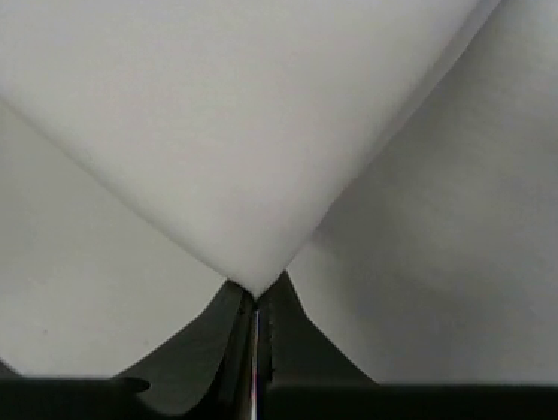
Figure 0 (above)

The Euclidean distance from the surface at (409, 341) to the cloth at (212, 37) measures 4.5 inches.
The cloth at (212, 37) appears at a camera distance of 6.3 inches.
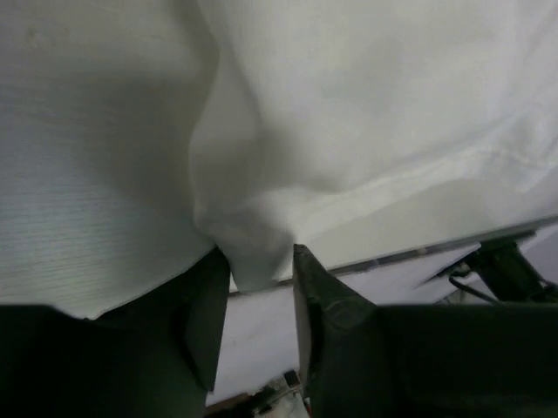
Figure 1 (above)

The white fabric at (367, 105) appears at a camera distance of 5.1 inches.
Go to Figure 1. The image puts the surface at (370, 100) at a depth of 5.0 inches.
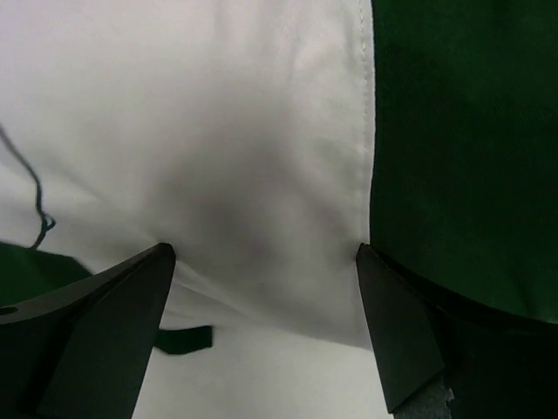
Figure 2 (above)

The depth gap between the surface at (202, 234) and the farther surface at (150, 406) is 3.4 inches.
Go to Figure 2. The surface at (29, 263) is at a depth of 6.4 inches.
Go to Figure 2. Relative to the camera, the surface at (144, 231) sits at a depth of 5.9 inches.
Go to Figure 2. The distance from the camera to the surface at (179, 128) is 5.0 inches.
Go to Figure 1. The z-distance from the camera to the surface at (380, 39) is 4.1 inches.
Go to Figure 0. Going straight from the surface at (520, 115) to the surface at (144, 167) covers 4.1 inches.
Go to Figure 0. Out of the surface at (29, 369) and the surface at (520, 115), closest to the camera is the surface at (520, 115).
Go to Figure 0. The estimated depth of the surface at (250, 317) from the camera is 4.3 inches.
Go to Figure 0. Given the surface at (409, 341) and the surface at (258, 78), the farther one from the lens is the surface at (409, 341).
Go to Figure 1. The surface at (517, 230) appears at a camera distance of 18.3 inches.
